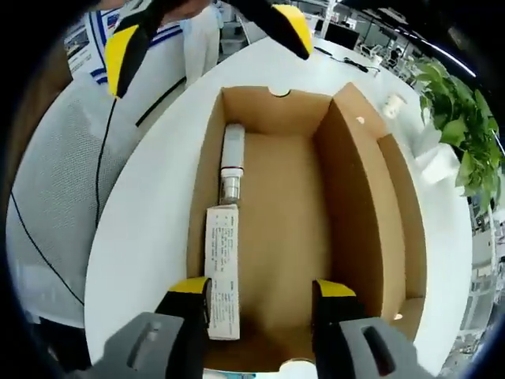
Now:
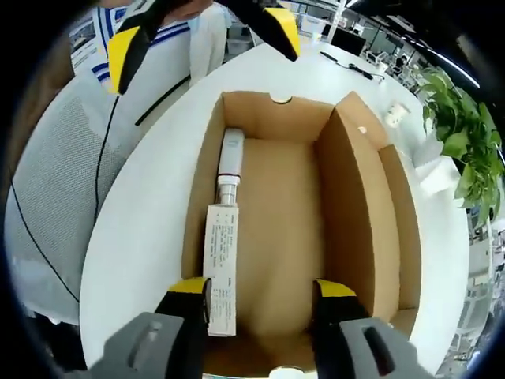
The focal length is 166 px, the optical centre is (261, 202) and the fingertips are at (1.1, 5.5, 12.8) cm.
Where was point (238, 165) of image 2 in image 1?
[241, 158]
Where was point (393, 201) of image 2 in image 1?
[395, 191]
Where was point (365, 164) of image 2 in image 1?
[366, 154]
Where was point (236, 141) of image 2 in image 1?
[237, 136]
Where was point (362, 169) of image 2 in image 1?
[364, 159]
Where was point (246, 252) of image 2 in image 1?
[248, 251]
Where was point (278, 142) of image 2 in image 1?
[279, 135]
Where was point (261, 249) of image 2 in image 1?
[265, 245]
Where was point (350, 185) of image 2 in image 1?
[353, 175]
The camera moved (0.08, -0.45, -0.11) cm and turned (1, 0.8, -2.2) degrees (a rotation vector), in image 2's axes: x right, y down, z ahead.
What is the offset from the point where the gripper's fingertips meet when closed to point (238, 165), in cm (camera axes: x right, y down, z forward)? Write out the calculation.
Match in image 1: (241, 158)
Lens distortion: small
Without the rotation = (241, 158) rotated by (-1, -0.8, 2.2) degrees = (240, 160)
Shift in y = 160 - 165 = -5 px, too small to triangulate
Depth ~ 20.1 cm
Right of the camera = (x - centre x) * depth / focal length = (238 - 261) * 20.1 / 166 = -2.8 cm
Down from the camera = (y - centre y) * depth / focal length = (165 - 202) * 20.1 / 166 = -4.5 cm
From the fingertips = (right, down, depth) - fingertips = (-2.8, -4.5, 20.1) - (1.1, 5.5, 12.8) = (-3.9, -10.0, 7.3) cm
If I closed now, would that point be between the fingertips? no
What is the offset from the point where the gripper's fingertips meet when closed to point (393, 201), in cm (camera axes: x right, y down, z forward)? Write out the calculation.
Match in image 1: (395, 191)
Lens distortion: too large to triangulate
Depth ~ 21.7 cm
Right of the camera ~ 22.4 cm
Down from the camera ~ -0.2 cm
From the fingertips = (right, down, depth) - fingertips = (22.4, -0.2, 21.7) - (1.1, 5.5, 12.8) = (21.3, -5.7, 8.9) cm
If I closed now, would that point be between the fingertips? no
